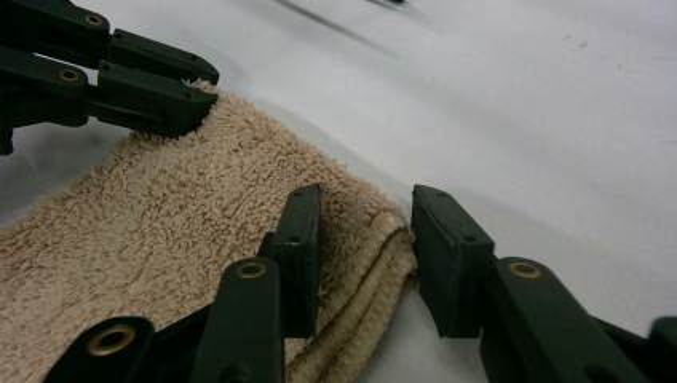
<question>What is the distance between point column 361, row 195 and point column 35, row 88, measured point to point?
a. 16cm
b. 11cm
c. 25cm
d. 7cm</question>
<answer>b.</answer>
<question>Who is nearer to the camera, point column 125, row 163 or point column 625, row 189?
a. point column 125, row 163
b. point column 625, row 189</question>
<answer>b.</answer>
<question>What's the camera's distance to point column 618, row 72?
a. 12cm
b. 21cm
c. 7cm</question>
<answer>a.</answer>
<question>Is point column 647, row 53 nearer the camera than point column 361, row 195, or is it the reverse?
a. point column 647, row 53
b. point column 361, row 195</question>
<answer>b.</answer>
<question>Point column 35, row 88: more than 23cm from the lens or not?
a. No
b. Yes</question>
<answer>a.</answer>
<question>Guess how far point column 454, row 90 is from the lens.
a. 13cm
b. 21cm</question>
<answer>a.</answer>
